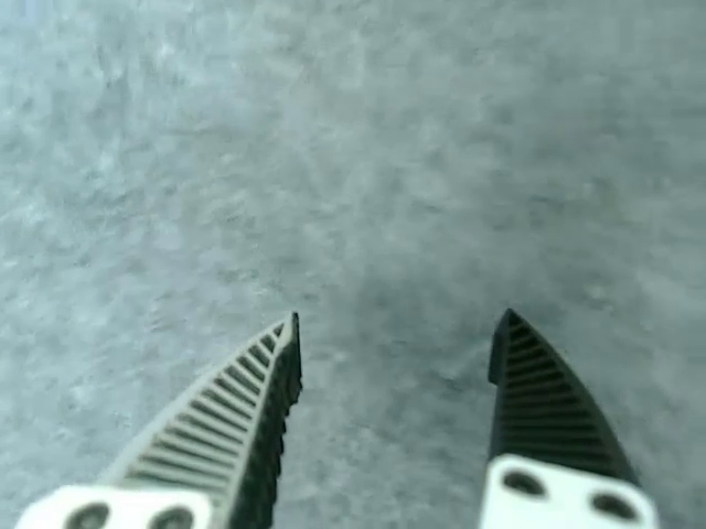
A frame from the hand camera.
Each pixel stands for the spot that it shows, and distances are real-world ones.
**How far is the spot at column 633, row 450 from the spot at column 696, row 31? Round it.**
15 centimetres

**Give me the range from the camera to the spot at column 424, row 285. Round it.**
17 centimetres

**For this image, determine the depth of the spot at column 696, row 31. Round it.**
18 centimetres

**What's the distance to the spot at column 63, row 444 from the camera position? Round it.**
16 centimetres

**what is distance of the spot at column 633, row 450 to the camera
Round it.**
17 centimetres

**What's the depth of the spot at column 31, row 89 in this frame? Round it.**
17 centimetres

